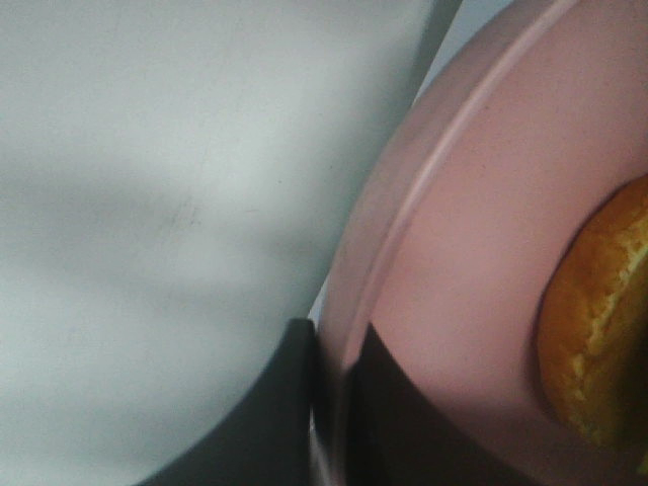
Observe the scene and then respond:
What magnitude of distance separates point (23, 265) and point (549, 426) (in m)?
0.17

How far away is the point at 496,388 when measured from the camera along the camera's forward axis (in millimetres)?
144

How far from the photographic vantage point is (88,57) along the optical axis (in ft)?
0.49

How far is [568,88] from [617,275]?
52 mm

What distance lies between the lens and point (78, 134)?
0.15m

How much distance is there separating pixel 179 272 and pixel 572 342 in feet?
0.42

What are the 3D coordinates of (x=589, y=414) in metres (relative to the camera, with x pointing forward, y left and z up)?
(0.140, -0.073, -0.052)

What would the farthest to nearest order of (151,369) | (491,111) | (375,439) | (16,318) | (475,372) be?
(151,369), (16,318), (475,372), (491,111), (375,439)

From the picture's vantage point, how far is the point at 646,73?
123 mm

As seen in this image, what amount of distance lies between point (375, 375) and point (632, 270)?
84 mm

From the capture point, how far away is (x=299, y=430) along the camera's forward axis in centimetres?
7.3

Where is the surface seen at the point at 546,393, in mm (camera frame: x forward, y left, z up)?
(152, -66, -50)

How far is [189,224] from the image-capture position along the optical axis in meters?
0.18

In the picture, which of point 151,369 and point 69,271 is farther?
point 151,369

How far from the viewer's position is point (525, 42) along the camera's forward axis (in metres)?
0.08

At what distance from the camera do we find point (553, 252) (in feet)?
0.47

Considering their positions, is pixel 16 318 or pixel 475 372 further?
pixel 16 318

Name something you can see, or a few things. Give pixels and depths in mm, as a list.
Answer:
- pink plate (456,224): 119 mm
- burger (599,335): 134 mm
